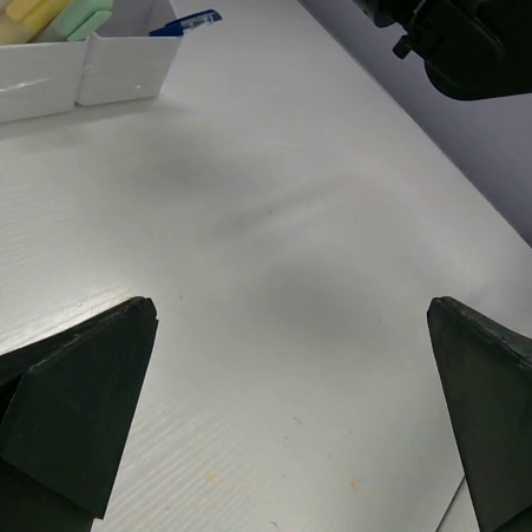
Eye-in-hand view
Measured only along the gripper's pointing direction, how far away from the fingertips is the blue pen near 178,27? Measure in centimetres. 33.2 centimetres or so.
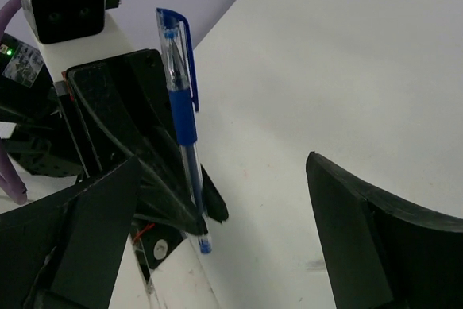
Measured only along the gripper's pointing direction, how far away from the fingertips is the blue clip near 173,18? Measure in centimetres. 3.7 centimetres or so.
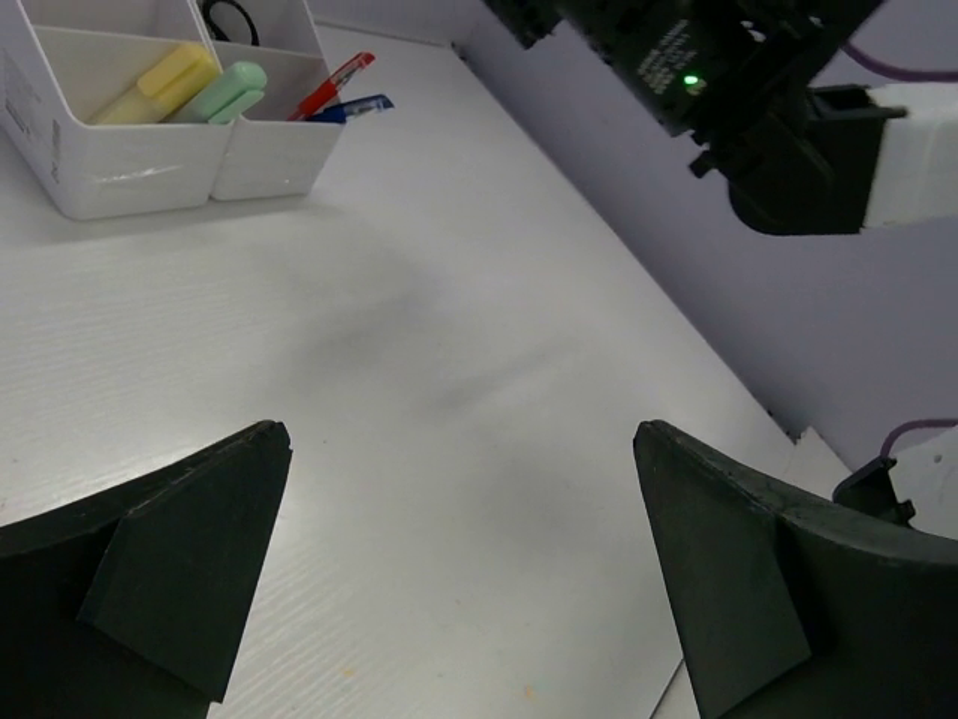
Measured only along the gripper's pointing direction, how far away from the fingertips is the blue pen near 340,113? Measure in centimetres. 33.3 centimetres or so.
